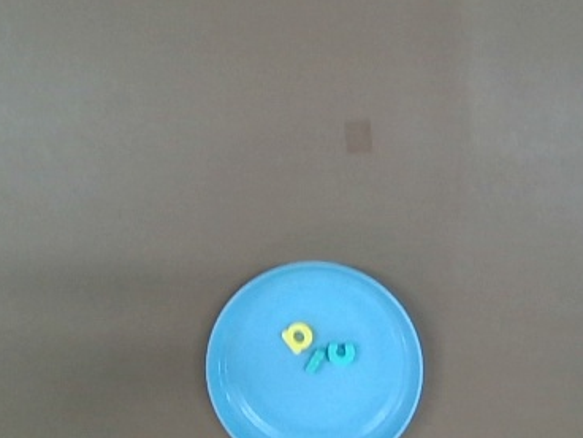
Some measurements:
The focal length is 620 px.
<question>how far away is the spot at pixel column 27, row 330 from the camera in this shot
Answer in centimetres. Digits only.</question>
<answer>60.4</answer>
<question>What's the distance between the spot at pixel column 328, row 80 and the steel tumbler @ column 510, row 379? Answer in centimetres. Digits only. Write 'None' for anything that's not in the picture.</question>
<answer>None</answer>
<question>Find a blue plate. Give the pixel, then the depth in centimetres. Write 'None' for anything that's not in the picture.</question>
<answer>column 274, row 418, 57.6 centimetres</answer>
